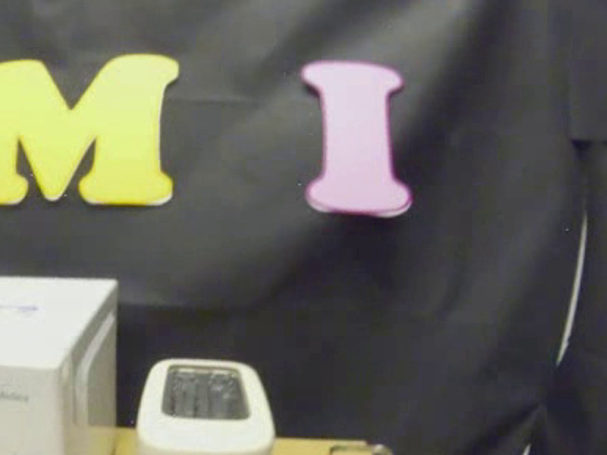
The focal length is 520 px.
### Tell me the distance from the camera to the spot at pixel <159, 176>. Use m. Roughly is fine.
0.79

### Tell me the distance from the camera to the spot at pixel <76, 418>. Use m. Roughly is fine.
0.36

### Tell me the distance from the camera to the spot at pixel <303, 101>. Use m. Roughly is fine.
0.84

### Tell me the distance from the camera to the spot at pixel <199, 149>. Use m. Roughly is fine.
0.80

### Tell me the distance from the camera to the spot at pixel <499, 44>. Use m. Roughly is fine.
0.90

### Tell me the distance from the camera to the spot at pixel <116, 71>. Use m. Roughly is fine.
0.79

